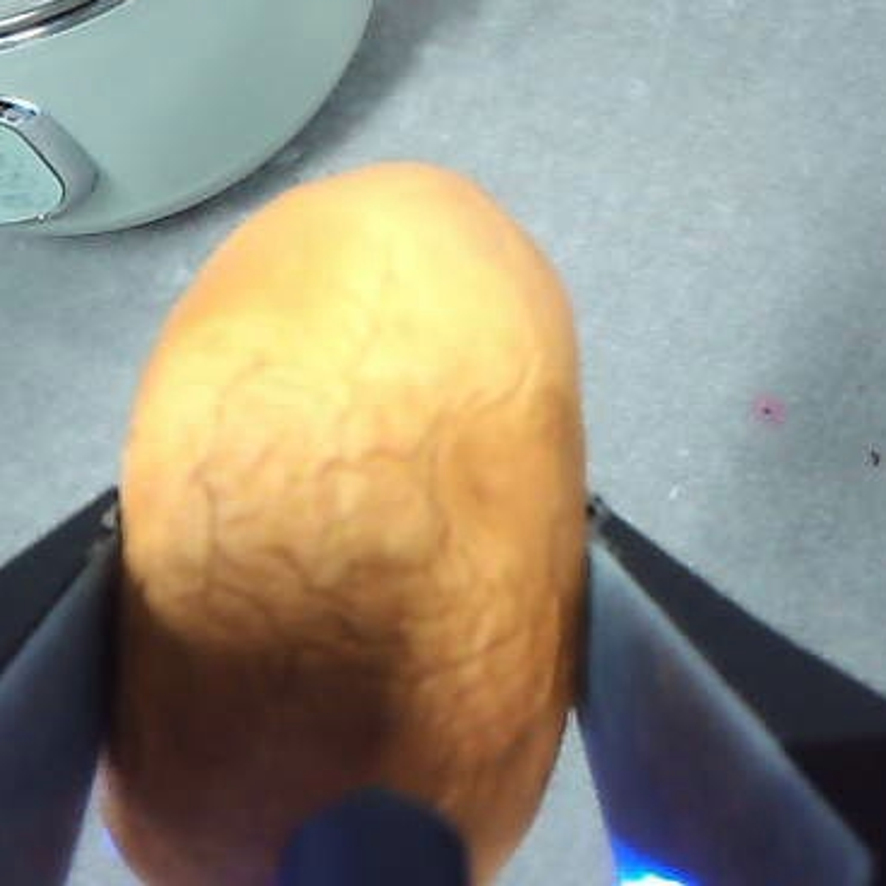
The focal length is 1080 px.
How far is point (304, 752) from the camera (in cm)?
9.5
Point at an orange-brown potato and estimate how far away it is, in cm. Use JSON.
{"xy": [355, 494], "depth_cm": 9.5}
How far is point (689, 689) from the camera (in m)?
0.093
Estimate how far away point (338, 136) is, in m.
0.452
